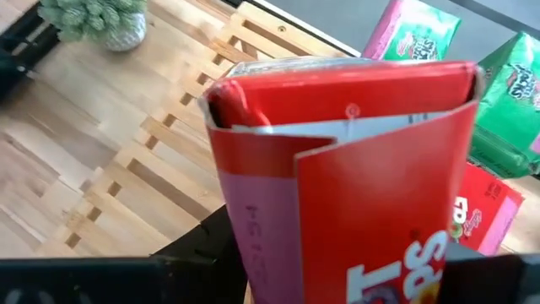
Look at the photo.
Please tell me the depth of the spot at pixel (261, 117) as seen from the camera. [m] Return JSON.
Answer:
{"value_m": 0.049}
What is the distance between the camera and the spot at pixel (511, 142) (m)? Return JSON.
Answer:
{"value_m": 0.130}
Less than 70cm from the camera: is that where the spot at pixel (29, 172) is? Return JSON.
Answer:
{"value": true}
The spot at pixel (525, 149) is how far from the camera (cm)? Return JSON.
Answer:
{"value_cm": 12.9}
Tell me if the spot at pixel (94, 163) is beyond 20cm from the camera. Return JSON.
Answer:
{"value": true}
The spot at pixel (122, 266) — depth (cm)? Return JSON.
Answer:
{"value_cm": 3.4}
